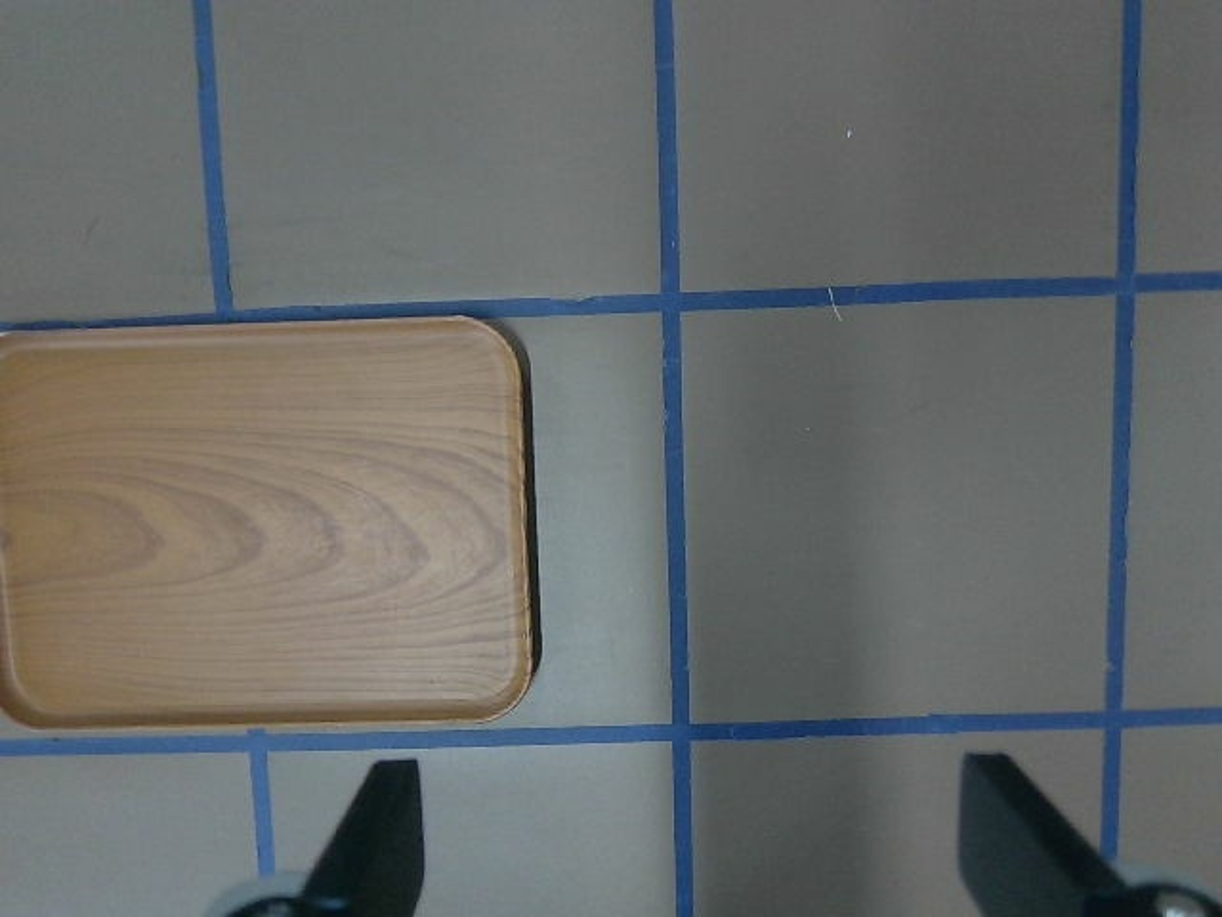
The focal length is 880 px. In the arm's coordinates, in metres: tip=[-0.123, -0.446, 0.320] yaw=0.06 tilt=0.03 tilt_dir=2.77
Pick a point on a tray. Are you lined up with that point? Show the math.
Tray: at (264, 520)
Going straight down, the gripper lands at: (654, 508)
Offset right in the image ≈ -0.219 m
Offset up in the image ≈ -0.005 m
Image right, in the arm's axes = (cos(yaw), sin(yaw)) = (cos(0.06), sin(0.06)) = (0.998, 0.060)
Image up, in the arm's axes = (-sin(yaw), cos(yaw)) = (-0.060, 0.998)
Move = offset right · image right + offset up · image up = -0.219 · (0.998, 0.060) + (-0.005) · (-0.060, 0.998) = (-0.218, -0.018) m
Target = tip + move = (-0.123, -0.446) + (-0.218, -0.018) = (-0.341, -0.464) m
Distance to move = √((-0.218)² + (-0.018)²) = 0.219 m
Lined up (within 0.02 m)? 0.219 ≥ 0.02, so no
